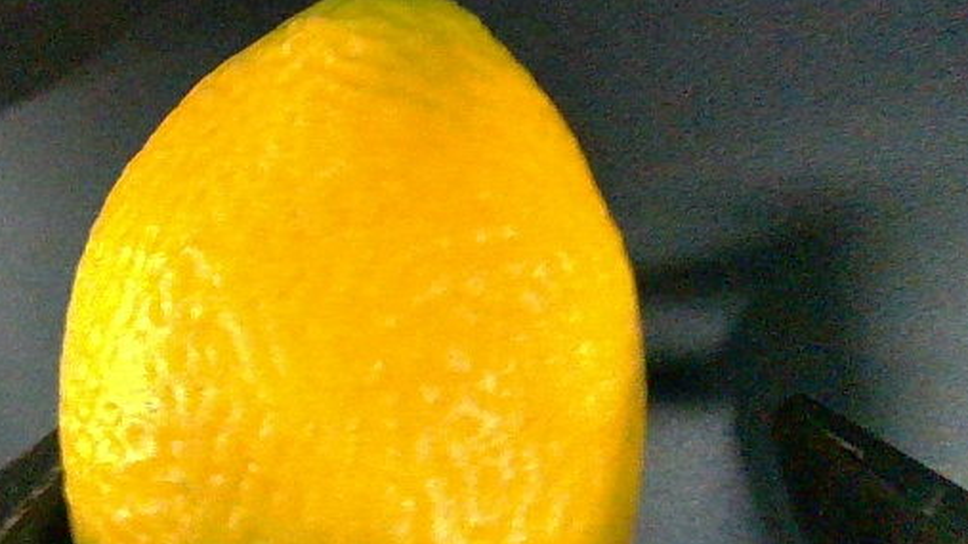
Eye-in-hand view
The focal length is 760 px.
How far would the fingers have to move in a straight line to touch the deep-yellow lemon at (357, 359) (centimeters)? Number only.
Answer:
4.1
